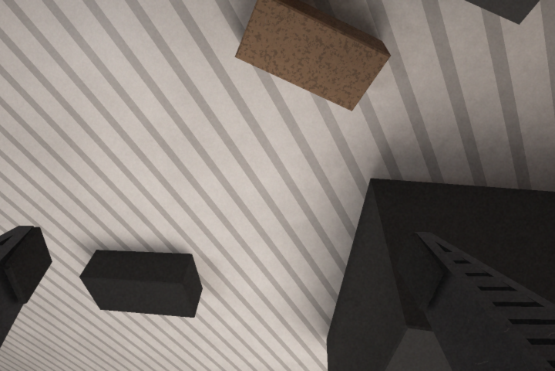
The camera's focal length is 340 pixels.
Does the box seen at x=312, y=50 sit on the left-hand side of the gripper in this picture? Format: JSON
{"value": false}
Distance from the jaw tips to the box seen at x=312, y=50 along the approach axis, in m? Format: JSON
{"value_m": 0.079}
